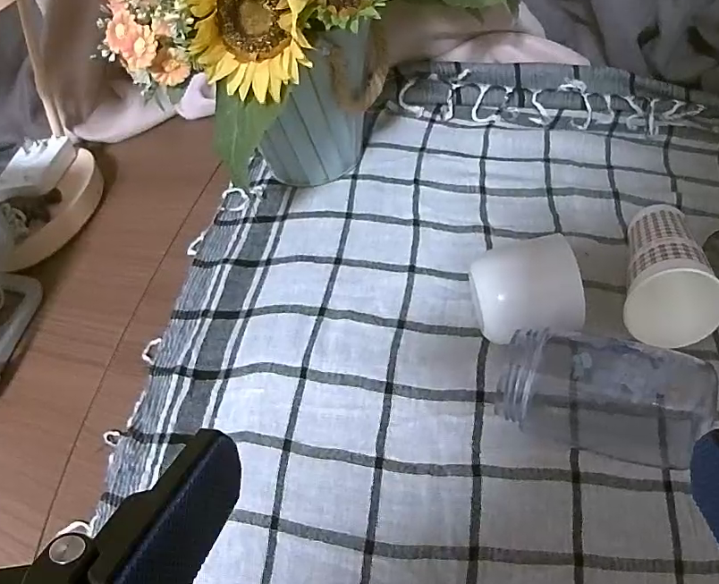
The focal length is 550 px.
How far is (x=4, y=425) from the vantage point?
1.297 ft

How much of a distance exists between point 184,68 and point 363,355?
0.775 ft

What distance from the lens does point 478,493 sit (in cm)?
30.7

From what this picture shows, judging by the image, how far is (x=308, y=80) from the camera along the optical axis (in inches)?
16.14

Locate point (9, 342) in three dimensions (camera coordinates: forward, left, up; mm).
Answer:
(440, 334, -48)

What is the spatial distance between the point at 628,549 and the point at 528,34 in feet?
1.70

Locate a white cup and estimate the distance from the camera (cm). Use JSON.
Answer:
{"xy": [528, 288], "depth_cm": 33.0}

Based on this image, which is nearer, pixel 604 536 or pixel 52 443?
pixel 604 536

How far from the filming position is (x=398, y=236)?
1.495ft

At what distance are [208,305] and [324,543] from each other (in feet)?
0.70

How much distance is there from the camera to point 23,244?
1.626 ft

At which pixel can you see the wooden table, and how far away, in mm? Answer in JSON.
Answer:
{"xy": [25, 431], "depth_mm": 390}

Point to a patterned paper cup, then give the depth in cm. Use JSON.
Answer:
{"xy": [671, 279], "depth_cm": 30.7}

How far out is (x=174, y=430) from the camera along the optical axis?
0.37 metres

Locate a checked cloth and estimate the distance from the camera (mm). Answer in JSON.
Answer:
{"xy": [436, 565], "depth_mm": 283}

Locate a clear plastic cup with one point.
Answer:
(606,400)

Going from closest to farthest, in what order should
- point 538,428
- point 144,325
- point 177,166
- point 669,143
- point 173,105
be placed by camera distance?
point 538,428
point 144,325
point 669,143
point 177,166
point 173,105

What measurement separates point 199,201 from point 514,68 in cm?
35.4

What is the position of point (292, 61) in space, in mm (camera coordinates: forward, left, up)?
(331, 47, 146)

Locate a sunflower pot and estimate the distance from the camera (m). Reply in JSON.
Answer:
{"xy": [316, 127], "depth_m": 0.457}

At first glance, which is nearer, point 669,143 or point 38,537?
point 38,537

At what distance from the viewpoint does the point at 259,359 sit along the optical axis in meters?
0.39

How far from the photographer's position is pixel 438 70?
543mm
